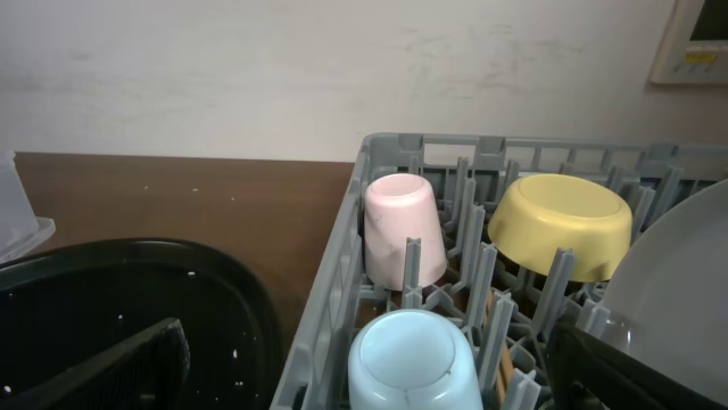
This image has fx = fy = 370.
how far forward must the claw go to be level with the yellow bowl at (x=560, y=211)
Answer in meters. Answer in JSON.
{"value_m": 0.195}
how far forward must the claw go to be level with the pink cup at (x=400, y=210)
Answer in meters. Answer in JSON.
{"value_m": 0.197}
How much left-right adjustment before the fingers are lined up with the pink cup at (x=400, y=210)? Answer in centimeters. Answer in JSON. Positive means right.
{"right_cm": 3.1}
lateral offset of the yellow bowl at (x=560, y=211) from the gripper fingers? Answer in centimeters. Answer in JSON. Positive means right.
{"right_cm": 15.8}
